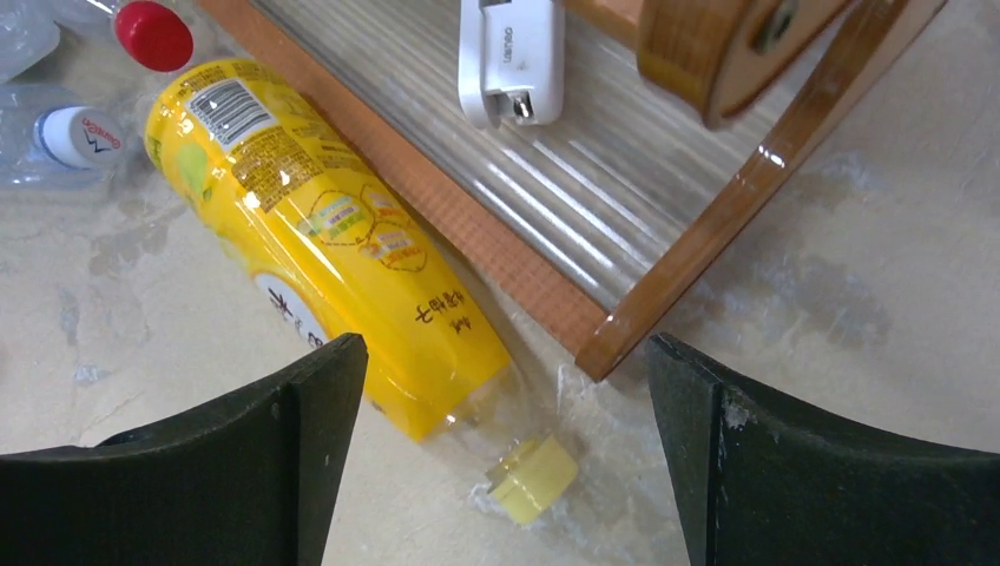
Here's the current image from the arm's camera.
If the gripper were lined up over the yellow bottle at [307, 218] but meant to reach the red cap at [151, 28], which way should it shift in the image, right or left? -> left
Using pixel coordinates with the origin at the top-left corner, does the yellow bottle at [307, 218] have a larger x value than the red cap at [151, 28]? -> yes
